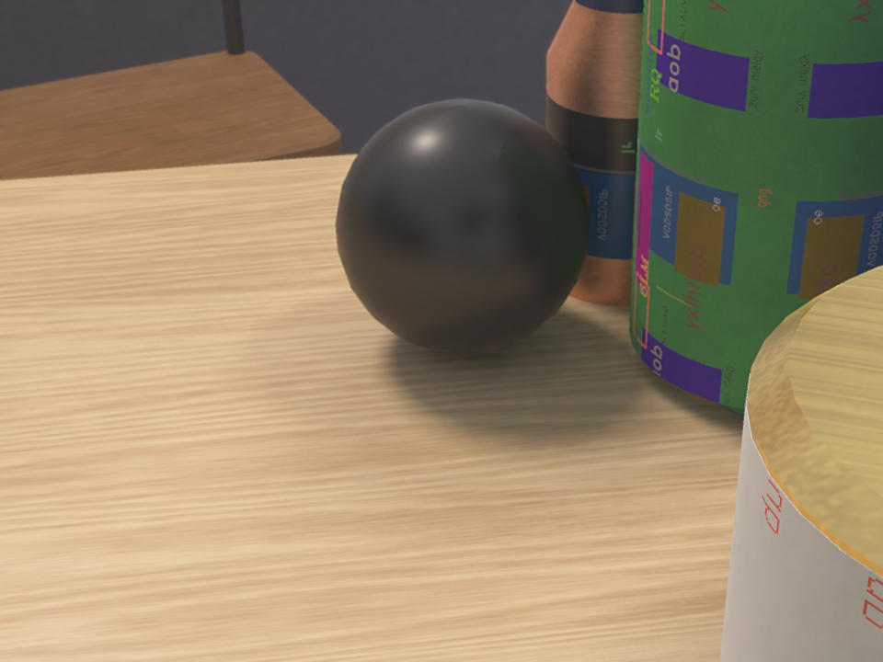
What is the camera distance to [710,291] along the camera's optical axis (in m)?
0.311

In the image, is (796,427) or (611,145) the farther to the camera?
(611,145)

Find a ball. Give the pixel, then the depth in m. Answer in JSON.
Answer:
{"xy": [463, 226], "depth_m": 0.317}

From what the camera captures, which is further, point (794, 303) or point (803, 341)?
point (794, 303)

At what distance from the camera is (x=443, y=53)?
339.3 cm

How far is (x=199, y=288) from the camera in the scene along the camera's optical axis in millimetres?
395

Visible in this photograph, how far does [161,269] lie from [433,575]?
0.164 meters

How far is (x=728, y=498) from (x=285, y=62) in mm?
3188

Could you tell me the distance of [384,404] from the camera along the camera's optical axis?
33.9 centimetres

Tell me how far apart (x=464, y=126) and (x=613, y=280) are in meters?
0.074

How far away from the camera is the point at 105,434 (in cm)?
33.2

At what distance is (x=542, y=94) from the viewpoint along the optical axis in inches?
123.15

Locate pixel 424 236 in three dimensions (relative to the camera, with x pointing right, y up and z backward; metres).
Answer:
(-0.004, 0.022, -0.318)

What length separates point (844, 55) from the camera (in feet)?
0.897

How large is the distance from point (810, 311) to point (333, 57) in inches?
131.12

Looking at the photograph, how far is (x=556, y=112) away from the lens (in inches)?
14.19

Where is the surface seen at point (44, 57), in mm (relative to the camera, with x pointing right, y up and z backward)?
(-1033, 712, -3474)

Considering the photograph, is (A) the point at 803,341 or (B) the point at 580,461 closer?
(A) the point at 803,341
